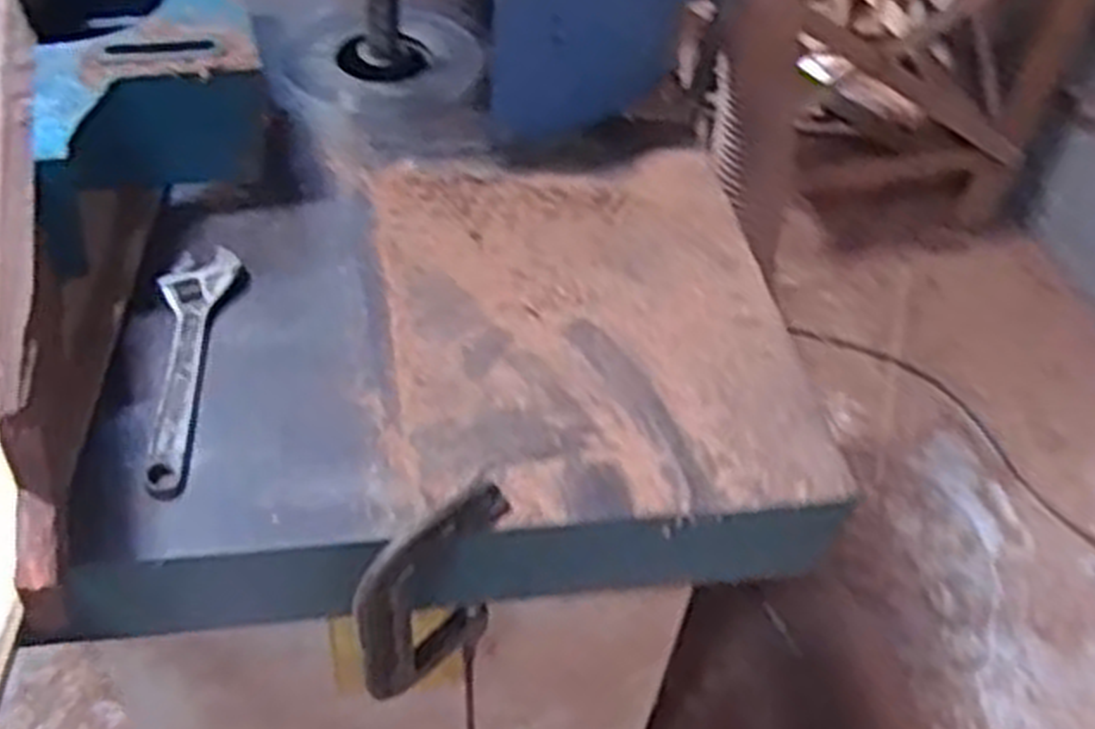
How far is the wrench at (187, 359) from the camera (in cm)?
82.5
